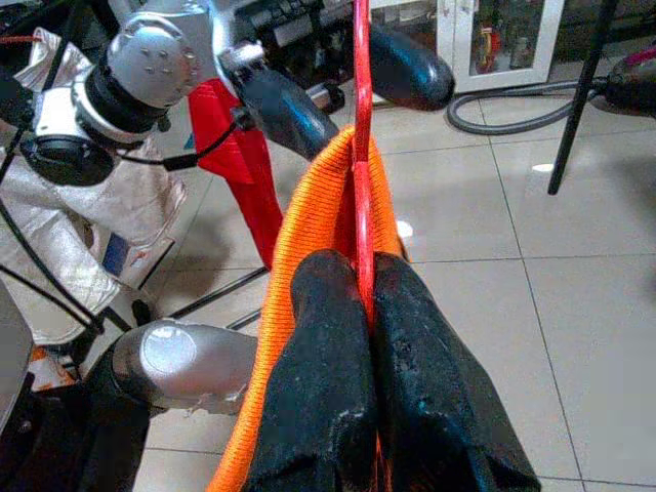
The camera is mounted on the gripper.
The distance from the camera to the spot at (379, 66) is 179 mm.
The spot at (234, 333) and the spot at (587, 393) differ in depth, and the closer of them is the spot at (234, 333).
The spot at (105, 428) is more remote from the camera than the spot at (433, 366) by 324 mm.
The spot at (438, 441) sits 55 mm from the camera.
